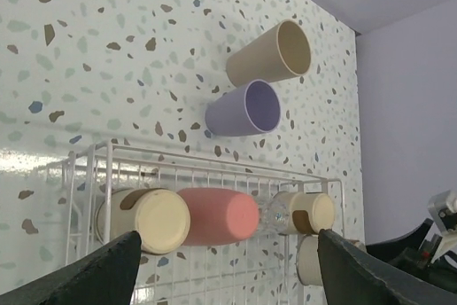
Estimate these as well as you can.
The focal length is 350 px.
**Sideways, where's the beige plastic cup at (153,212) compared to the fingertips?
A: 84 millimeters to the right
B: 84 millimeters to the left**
B: 84 millimeters to the left

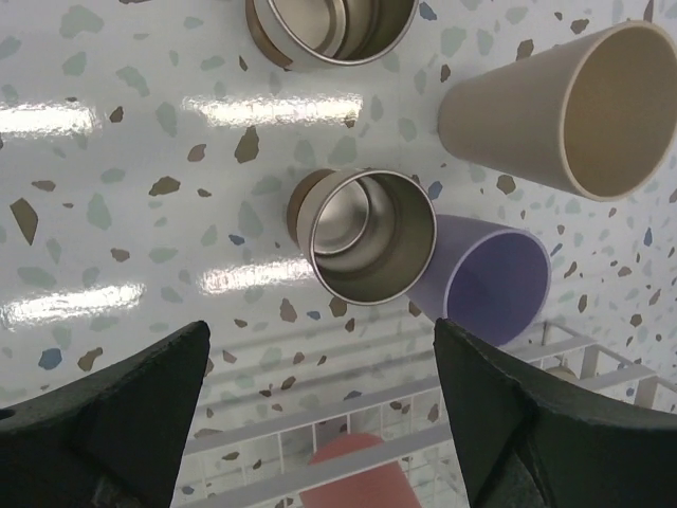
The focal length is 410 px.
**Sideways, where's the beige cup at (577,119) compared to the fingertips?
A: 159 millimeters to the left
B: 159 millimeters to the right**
B: 159 millimeters to the right

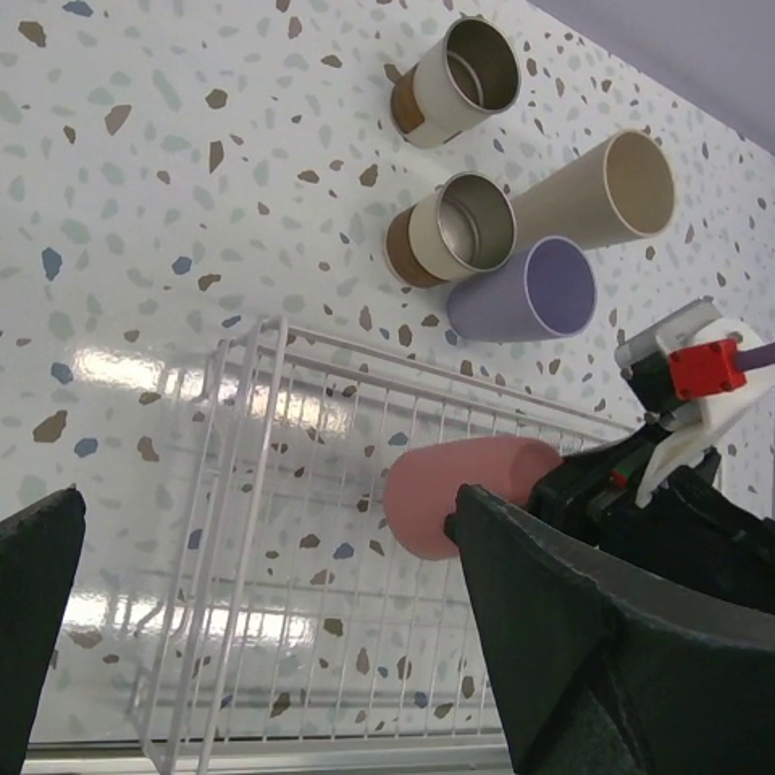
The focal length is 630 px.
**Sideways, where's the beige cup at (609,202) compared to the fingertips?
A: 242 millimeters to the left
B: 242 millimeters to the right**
B: 242 millimeters to the right

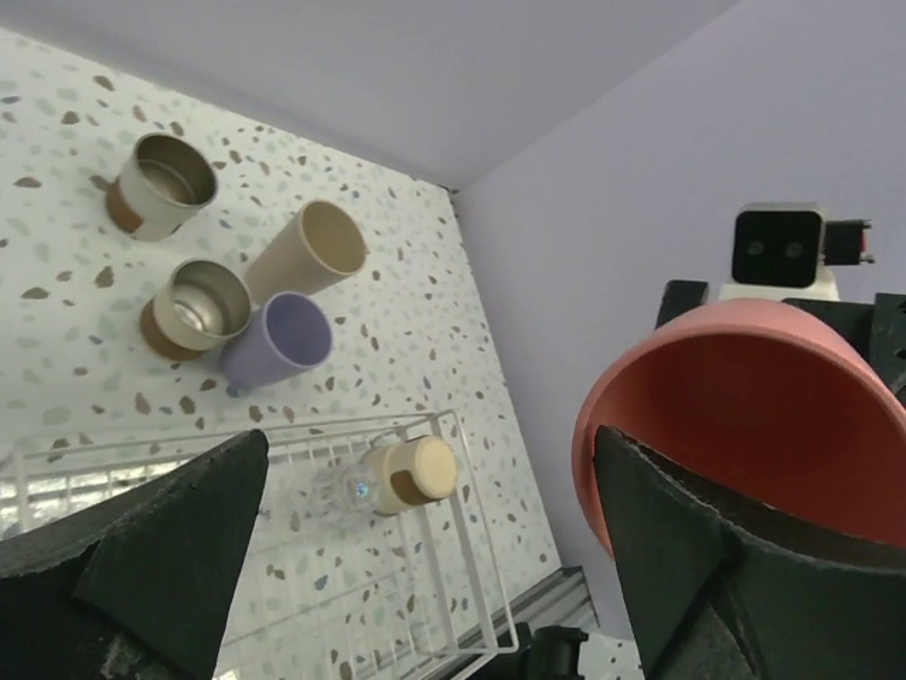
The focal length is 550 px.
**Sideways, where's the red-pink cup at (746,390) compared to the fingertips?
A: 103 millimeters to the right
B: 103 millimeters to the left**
A: 103 millimeters to the right

